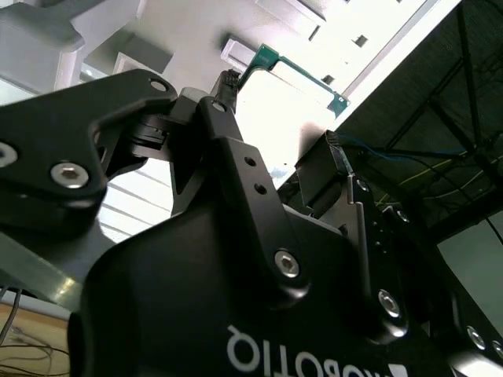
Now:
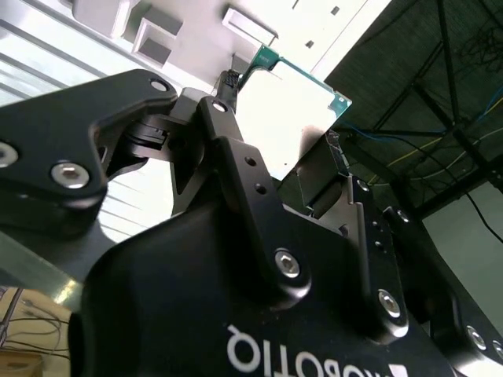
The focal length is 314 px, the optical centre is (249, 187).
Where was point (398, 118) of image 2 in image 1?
[411, 136]
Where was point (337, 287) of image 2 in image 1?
on the gripper
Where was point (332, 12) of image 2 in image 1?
[357, 43]
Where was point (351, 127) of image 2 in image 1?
[362, 145]
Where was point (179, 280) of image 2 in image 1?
on the gripper
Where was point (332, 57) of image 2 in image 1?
[355, 95]
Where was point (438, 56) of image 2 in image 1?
[456, 73]
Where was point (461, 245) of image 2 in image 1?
[480, 274]
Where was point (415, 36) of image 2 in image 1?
[432, 51]
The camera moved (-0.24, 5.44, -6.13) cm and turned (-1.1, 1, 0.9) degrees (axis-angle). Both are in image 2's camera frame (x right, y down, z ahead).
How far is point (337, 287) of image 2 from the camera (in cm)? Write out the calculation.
Same point in image 1: it moves with the camera, so can't triangulate
Depth by eye: about 8.4 cm
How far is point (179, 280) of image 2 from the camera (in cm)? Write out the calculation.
Same point in image 1: it moves with the camera, so can't triangulate
Depth by eye: about 6.3 cm
